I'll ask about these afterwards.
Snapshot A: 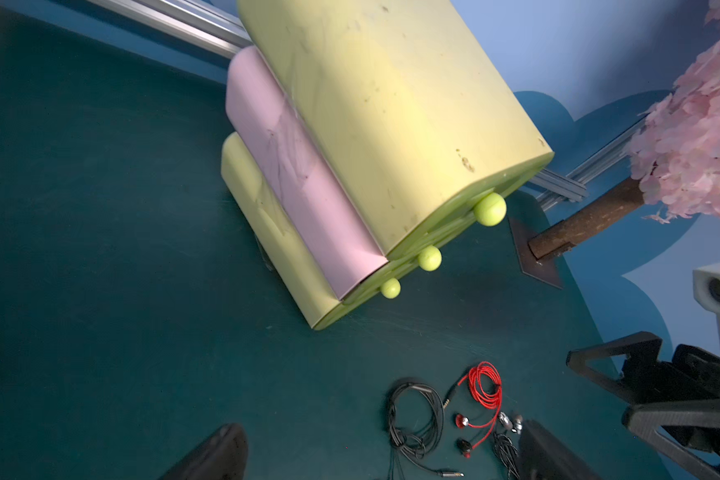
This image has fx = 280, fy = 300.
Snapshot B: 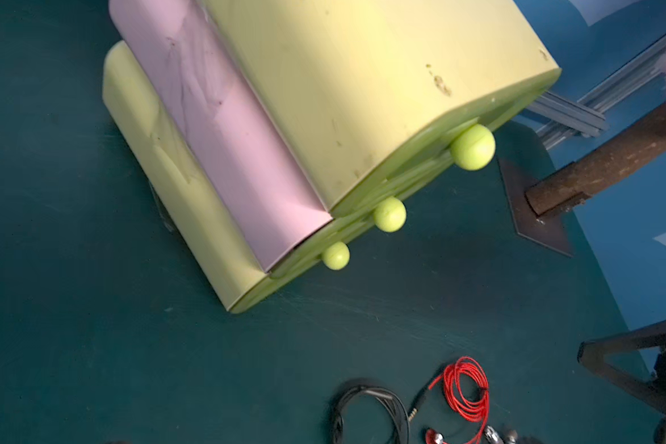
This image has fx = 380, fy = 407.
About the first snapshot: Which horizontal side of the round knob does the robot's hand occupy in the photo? Left
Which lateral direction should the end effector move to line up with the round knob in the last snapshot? Right
